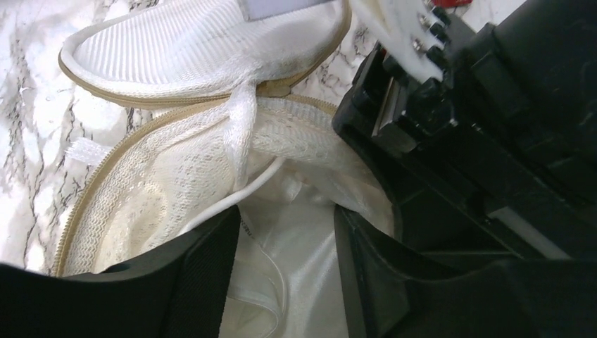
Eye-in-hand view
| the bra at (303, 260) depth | 5.9 in. |
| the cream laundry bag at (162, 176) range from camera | 4.8 in. |
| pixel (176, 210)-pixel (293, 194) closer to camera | Pixel (176, 210). |
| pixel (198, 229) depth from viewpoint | 4.3 in. |
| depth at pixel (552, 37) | 2.7 in. |
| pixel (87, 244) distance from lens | 5.1 in. |
